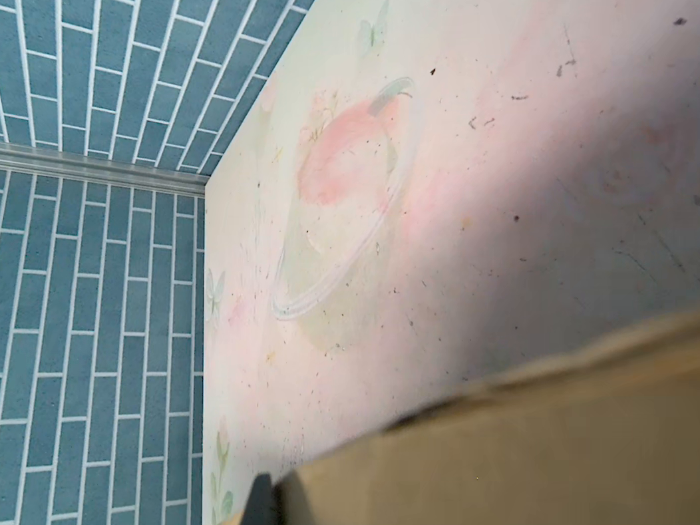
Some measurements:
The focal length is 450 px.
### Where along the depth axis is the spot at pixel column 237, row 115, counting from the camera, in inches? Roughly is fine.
Estimated at 27in.

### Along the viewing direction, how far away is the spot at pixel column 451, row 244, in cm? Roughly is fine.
28cm.

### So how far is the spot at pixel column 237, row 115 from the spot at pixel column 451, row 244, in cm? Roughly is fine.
Roughly 53cm in a straight line.

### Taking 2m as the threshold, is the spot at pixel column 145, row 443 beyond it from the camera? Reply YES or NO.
NO

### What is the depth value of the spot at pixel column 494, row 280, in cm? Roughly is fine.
It's about 26cm away.

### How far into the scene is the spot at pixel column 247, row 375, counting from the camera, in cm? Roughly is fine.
56cm, roughly.

